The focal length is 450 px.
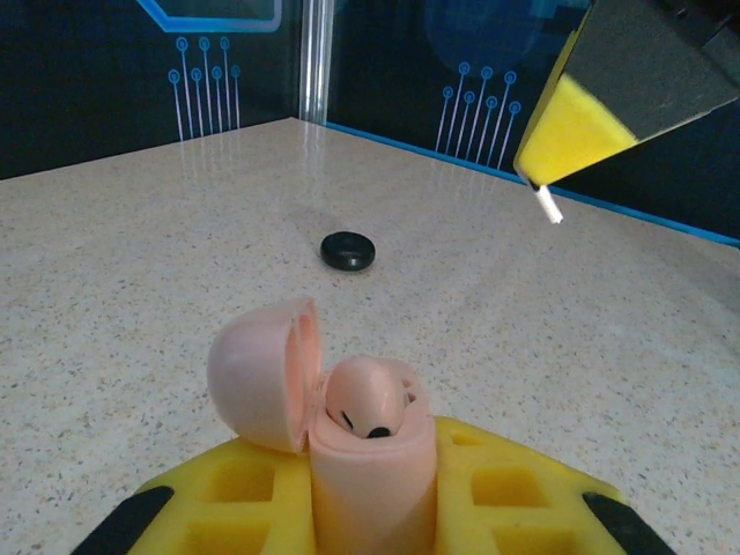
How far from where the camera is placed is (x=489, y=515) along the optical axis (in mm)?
57

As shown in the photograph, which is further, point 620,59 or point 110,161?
point 110,161

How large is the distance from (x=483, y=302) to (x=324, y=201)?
23.1 centimetres

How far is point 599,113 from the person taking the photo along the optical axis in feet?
0.503

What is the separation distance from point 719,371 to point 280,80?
0.729 m

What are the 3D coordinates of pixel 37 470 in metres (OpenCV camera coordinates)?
(-0.159, 0.092, 0.213)

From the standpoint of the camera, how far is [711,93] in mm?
146

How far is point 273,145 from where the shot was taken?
0.670 meters

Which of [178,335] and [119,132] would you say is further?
[119,132]

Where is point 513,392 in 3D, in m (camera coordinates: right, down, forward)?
(0.094, 0.076, 0.294)

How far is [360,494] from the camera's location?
0.206 ft

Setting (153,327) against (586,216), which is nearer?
(153,327)

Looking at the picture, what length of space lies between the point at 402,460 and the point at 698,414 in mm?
321

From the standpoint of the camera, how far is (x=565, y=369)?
12.52 inches

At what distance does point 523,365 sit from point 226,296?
8.89 inches

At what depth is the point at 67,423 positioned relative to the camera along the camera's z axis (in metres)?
0.236

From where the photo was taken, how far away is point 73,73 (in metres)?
0.497

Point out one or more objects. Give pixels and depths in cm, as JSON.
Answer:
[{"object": "charging case", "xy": [370, 463], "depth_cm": 6.2}, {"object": "black disc", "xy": [348, 250], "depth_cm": 38.9}, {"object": "seated earbud", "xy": [364, 399], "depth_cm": 6.8}]
